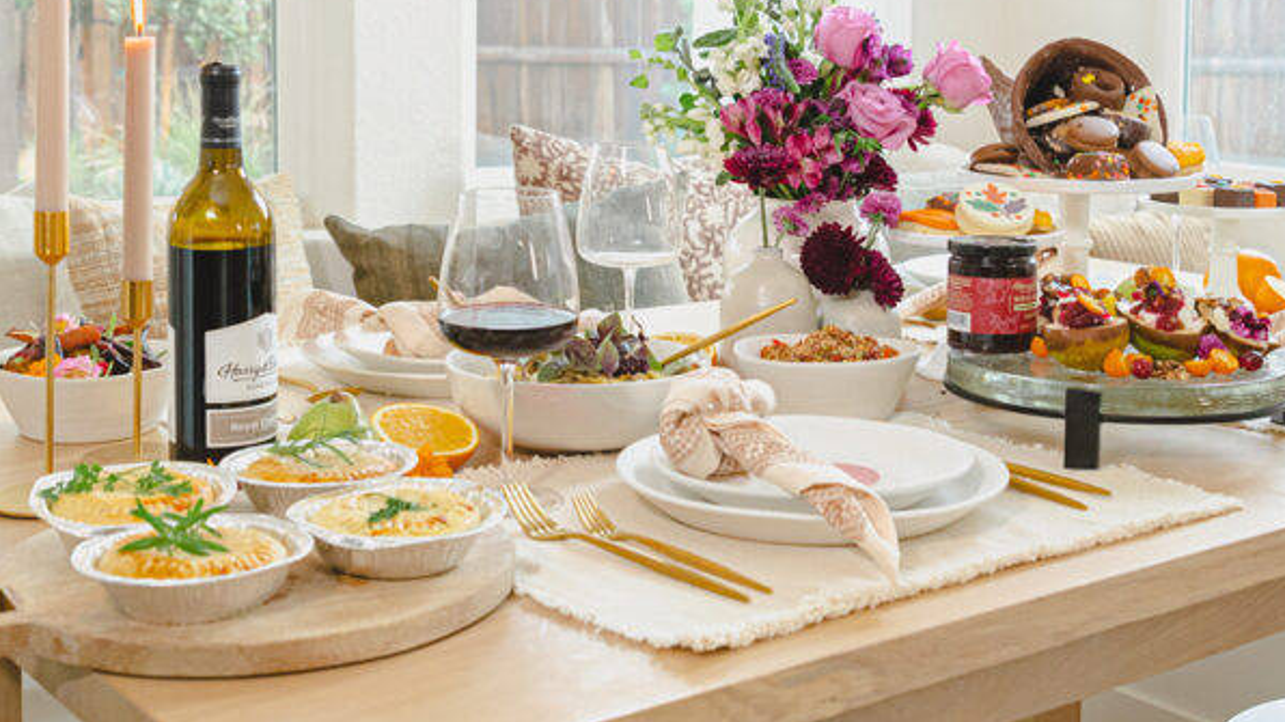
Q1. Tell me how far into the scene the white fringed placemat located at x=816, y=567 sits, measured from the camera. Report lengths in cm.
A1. 172.2 cm.

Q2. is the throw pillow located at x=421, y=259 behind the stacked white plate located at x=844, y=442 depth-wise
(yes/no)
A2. Yes.

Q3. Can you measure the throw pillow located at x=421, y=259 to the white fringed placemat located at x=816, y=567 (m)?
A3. 1.970 m.

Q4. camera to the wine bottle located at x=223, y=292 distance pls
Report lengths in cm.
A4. 184.8 cm.

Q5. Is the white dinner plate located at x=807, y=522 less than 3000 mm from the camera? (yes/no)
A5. Yes.

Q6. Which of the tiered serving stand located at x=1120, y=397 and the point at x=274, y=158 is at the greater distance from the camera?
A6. The point at x=274, y=158.

